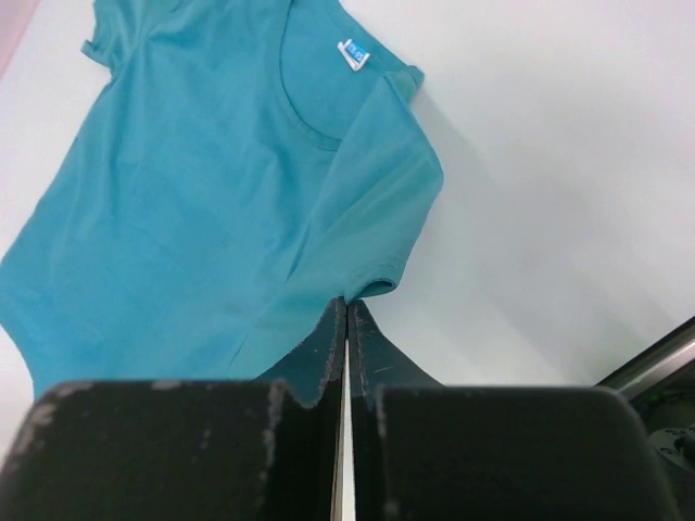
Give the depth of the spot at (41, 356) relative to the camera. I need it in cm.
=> 54.3 centimeters
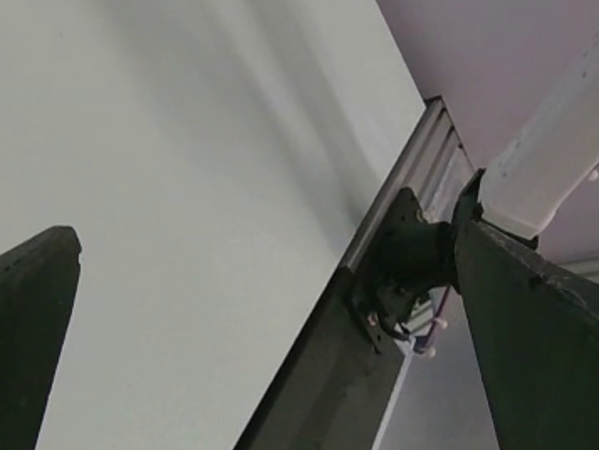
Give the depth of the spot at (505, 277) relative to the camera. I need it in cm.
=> 12.3 centimeters
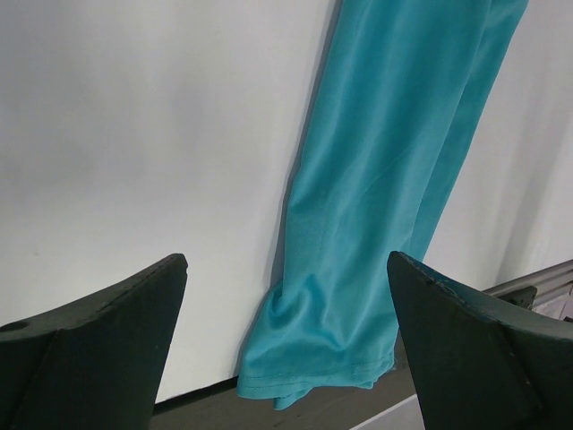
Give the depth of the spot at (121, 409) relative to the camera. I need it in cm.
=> 9.2 centimeters
